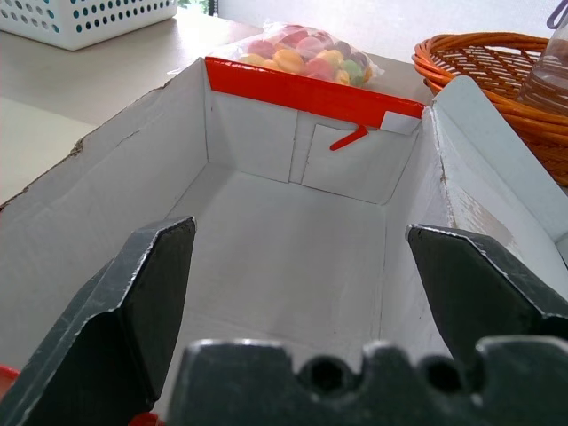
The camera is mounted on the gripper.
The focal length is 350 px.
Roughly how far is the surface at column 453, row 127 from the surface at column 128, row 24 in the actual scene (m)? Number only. 0.464
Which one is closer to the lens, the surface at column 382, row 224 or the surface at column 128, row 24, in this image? surface at column 382, row 224
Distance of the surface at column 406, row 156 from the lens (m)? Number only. 0.245
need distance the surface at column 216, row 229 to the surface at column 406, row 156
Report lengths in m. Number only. 0.142
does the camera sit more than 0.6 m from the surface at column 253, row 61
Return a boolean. false
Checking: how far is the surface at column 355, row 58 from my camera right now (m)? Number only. 0.394
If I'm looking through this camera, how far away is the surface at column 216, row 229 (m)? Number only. 0.238
